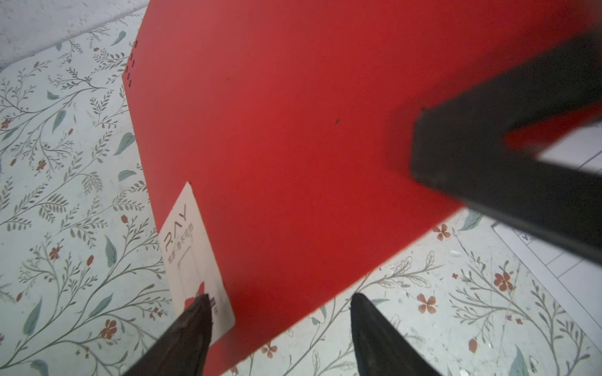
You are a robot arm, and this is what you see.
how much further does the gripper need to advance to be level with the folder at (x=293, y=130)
about 2.0 centimeters
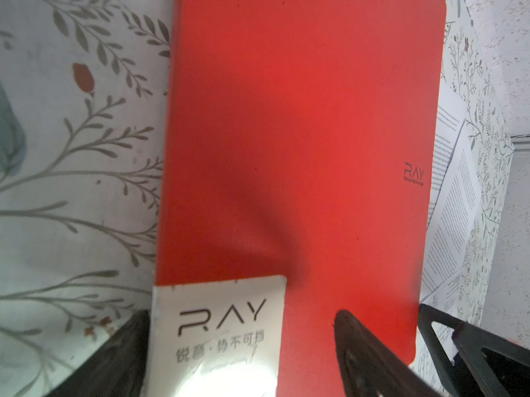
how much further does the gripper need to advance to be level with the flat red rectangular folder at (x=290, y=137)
about 4.3 centimeters
